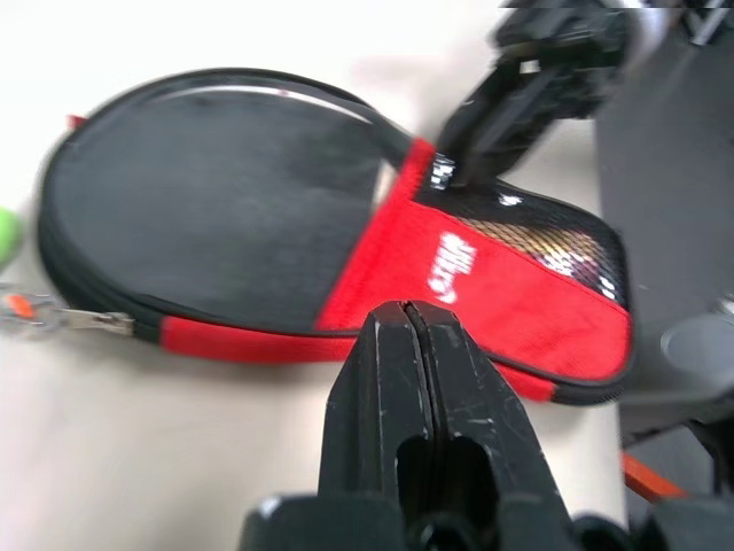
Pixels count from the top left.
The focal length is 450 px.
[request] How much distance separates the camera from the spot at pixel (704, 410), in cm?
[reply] 36 cm
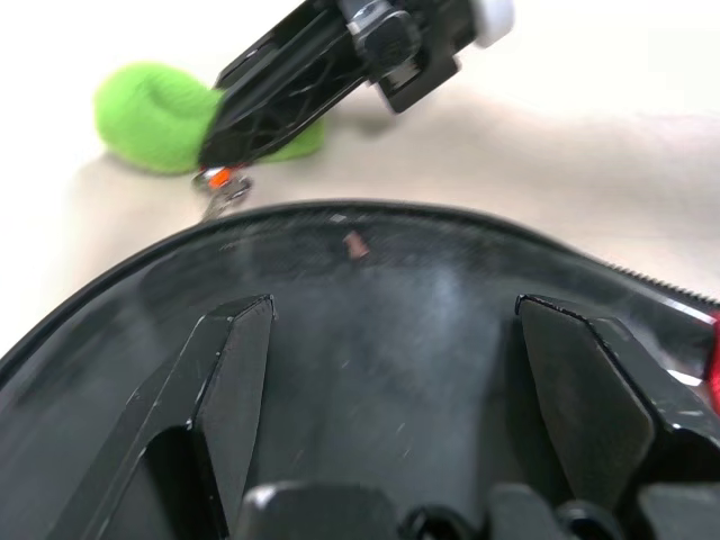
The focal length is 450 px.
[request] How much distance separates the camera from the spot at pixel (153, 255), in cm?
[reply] 12 cm
